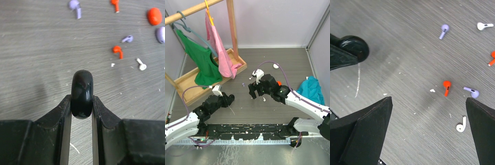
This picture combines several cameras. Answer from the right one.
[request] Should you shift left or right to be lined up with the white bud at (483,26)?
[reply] That's right.
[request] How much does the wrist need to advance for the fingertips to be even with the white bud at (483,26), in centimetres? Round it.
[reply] I'd say 18 cm.
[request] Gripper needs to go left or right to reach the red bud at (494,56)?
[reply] The red bud at (494,56)? right.
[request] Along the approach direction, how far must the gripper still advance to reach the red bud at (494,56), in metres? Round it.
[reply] Estimated 0.14 m.
